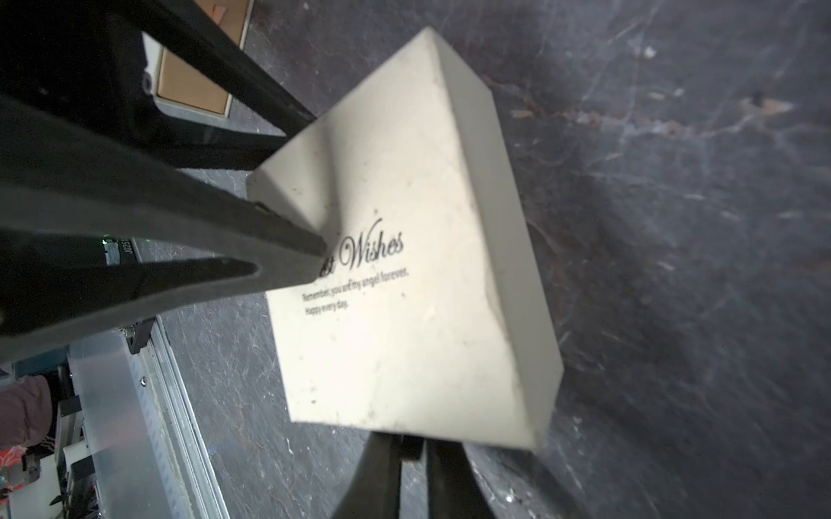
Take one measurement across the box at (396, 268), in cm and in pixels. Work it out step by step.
Actual size ≈ 7.9 cm
Endpoints: (352, 91), (438, 437)
Apparent size = √((438 - 352)² + (437 - 91)²) = 357 px
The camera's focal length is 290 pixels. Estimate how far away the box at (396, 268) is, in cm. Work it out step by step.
Distance = focal length · actual size / apparent size = 290 · 7.9 / 357 = 6.4 cm
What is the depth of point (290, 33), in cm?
13.7
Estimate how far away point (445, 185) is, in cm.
6.1
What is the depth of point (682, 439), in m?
0.07
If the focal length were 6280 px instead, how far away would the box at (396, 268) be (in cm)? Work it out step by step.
Distance = focal length · actual size / apparent size = 6280 · 7.9 / 357 = 139.0 cm
